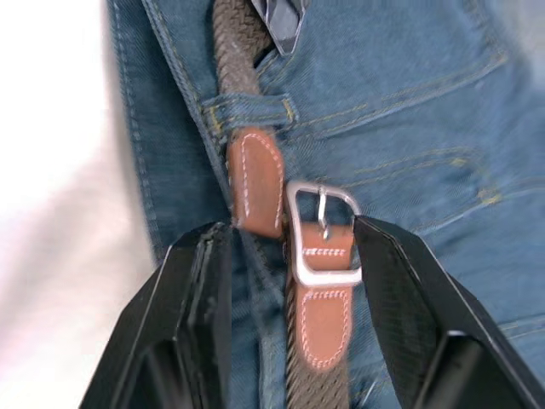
In three-dimensional space, how far apart are pixel [127, 102] and pixel [347, 256]? Use a full sentence.
The distance of pixel [127, 102] from pixel [347, 256] is about 4 inches.
Taking 2.2 inches as the threshold, is pixel [394, 233] beyond it from the camera?
yes
is there a dark-brown braided belt here
yes
Point to the silver buckle, then give the depth in inches.
[321, 233], 4 inches
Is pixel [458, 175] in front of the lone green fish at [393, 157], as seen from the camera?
I'd need a view that shows the lone green fish, and this one doesn't.
